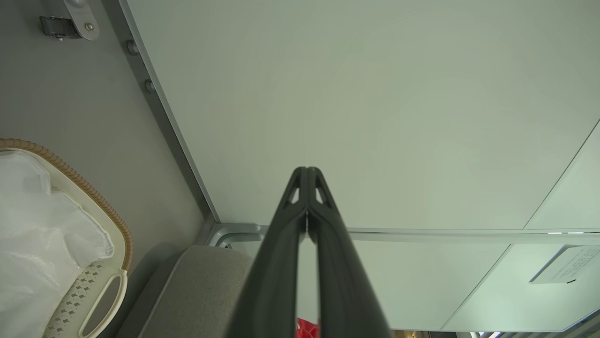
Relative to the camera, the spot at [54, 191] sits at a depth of 0.312 meters.
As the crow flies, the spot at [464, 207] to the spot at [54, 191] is 0.980 meters.
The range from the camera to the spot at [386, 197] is 0.734 meters.
